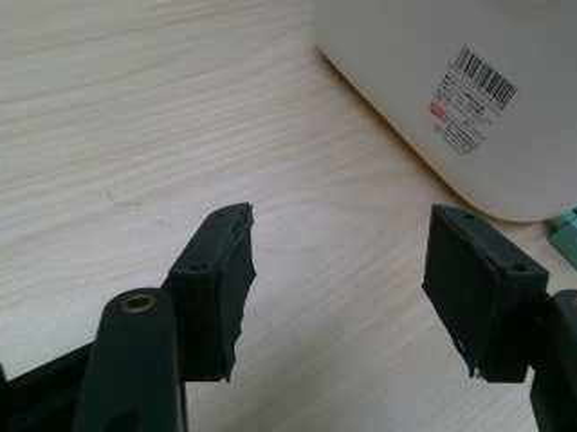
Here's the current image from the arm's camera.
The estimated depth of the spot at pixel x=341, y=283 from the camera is 15 centimeters.
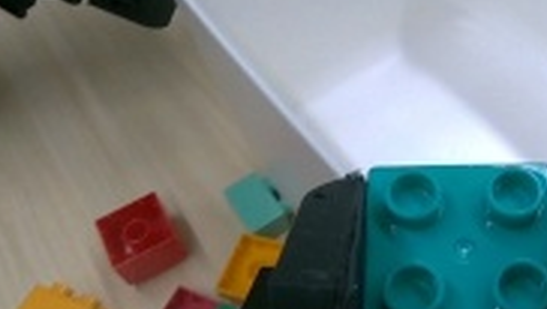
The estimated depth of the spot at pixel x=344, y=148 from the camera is 35 centimeters.
